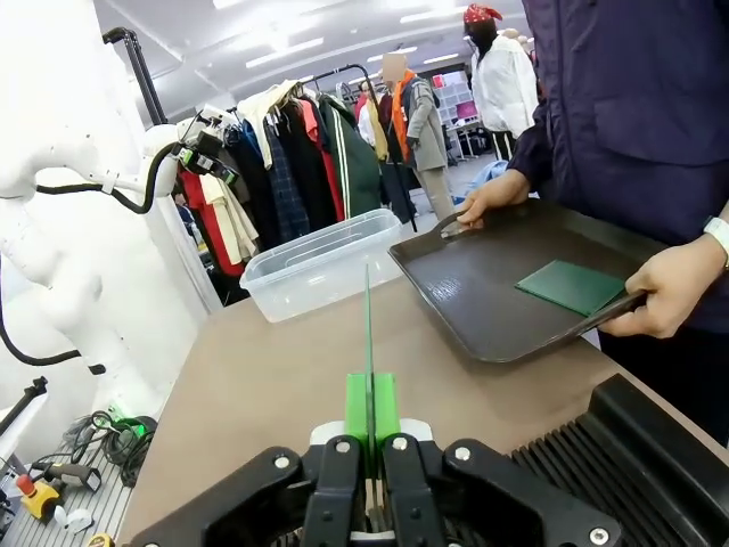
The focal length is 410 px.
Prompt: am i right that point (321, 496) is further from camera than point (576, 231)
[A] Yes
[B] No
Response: [B] No

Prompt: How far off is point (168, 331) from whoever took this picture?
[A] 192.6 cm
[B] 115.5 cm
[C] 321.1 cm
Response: [A] 192.6 cm

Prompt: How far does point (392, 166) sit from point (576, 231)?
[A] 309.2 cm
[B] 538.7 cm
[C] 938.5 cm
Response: [A] 309.2 cm

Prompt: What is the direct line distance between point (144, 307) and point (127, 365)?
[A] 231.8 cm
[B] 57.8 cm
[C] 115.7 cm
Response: [C] 115.7 cm

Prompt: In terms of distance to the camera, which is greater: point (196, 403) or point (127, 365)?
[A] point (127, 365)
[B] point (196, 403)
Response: [A] point (127, 365)

